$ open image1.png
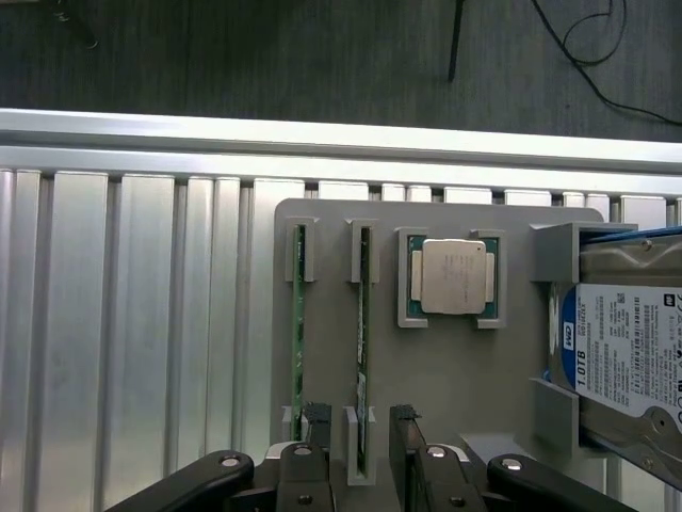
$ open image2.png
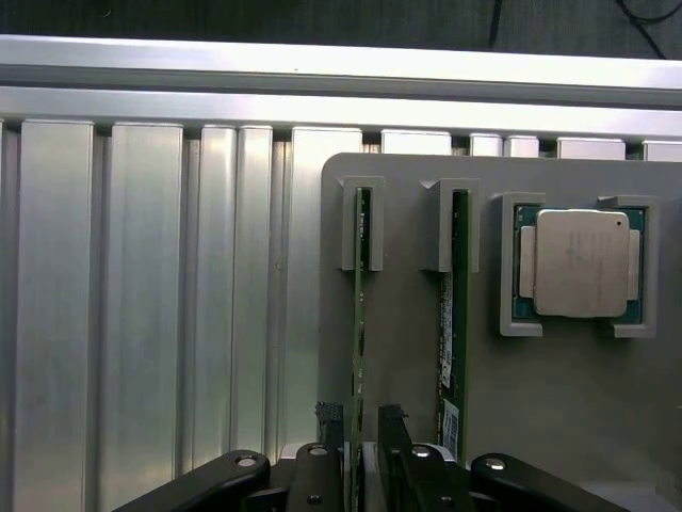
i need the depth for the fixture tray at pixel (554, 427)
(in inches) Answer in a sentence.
That's 7.1 inches.
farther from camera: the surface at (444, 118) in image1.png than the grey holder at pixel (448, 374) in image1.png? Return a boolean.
True
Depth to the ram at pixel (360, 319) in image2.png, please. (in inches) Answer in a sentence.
Its depth is about 6.4 inches.
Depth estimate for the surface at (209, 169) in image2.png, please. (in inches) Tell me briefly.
Estimated at 7.3 inches.
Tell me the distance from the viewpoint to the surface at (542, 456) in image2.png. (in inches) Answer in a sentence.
I'd estimate 7.1 inches.
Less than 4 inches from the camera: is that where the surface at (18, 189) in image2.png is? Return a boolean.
False
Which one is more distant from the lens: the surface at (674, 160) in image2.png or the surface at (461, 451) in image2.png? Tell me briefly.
Looks like the surface at (674, 160) in image2.png.
